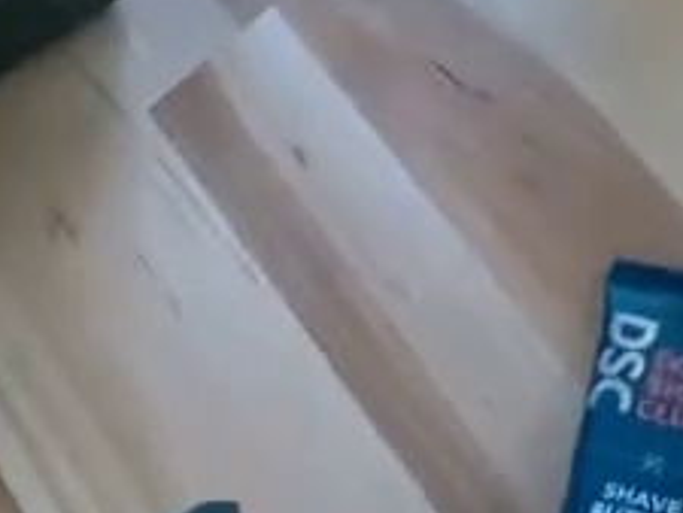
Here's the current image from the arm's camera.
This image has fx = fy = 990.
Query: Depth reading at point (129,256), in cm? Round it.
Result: approximately 26 cm
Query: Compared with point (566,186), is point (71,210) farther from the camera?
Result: yes
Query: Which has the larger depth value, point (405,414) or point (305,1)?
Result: point (305,1)
